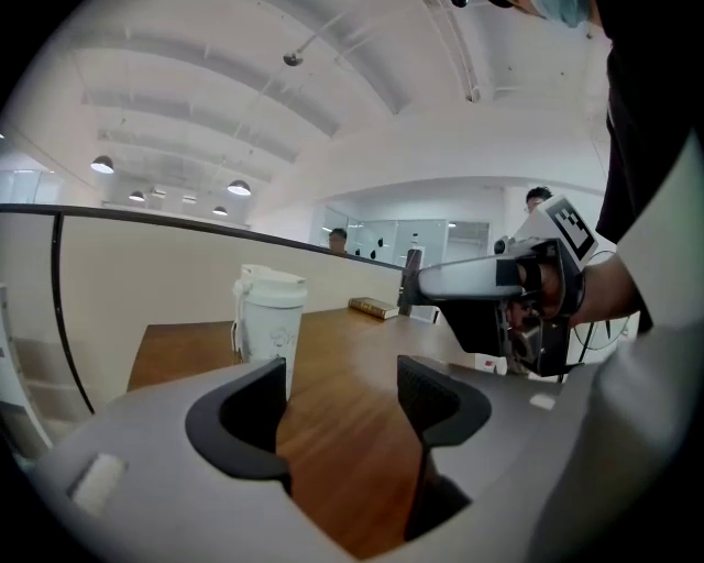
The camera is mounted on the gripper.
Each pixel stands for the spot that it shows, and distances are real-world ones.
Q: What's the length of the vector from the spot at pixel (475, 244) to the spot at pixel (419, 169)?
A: 2.73 m.
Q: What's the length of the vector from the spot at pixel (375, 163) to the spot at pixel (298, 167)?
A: 2.47 m.
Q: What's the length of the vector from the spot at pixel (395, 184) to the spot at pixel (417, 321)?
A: 2.30 m.
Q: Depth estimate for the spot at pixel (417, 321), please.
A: 0.79 m.
